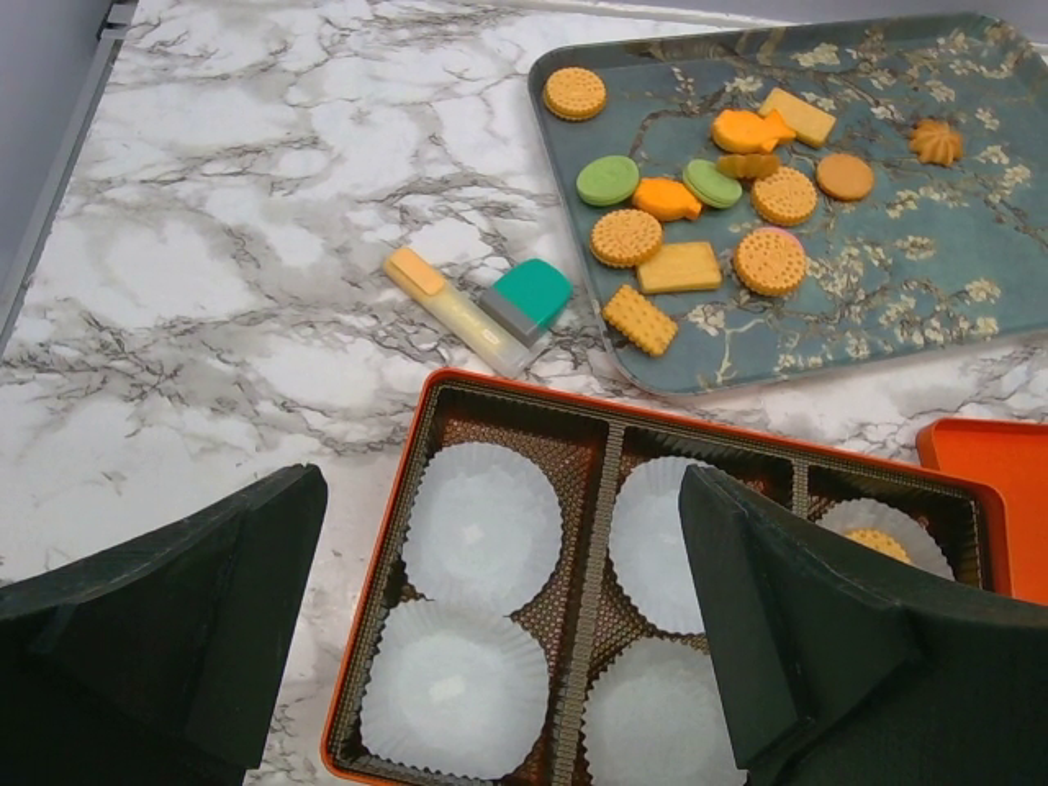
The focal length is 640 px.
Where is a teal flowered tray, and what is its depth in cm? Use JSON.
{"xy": [934, 262], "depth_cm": 46.6}
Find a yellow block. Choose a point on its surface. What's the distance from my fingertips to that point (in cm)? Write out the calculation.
Where the fingertips would meet: pixel (500, 482), depth ≈ 14.9 cm
Yellow block: pixel (813, 123), depth ≈ 49.6 cm
Forward = object depth - fingertip depth = 49.6 - 14.9 = 34.7 cm
Right of the fingertips ≈ 22.8 cm
Down from the fingertips ≈ -23.5 cm
Total distance = √(forward² + right² + down²) = √(34.7² + 22.8² + (-23.5)²) = 47.7 cm
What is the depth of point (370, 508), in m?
0.372
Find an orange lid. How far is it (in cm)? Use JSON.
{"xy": [1002, 454], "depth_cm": 41.3}
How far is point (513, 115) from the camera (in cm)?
49.9
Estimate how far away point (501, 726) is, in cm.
32.3
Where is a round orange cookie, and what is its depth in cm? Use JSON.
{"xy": [783, 195], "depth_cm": 46.3}
